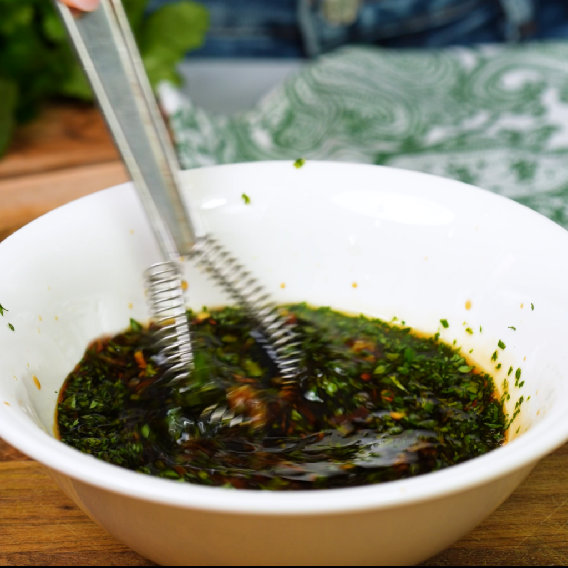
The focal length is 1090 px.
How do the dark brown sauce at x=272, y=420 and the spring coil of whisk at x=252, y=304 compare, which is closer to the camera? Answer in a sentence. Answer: Measured from the camera, the closer of the dark brown sauce at x=272, y=420 and the spring coil of whisk at x=252, y=304 is the dark brown sauce.
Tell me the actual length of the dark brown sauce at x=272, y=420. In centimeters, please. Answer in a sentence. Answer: The true length of the dark brown sauce at x=272, y=420, not its pixel size, is 12.8 cm.
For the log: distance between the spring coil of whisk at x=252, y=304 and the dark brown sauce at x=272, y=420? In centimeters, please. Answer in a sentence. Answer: Between the spring coil of whisk at x=252, y=304 and the dark brown sauce at x=272, y=420, the distance is 5.8 cm.
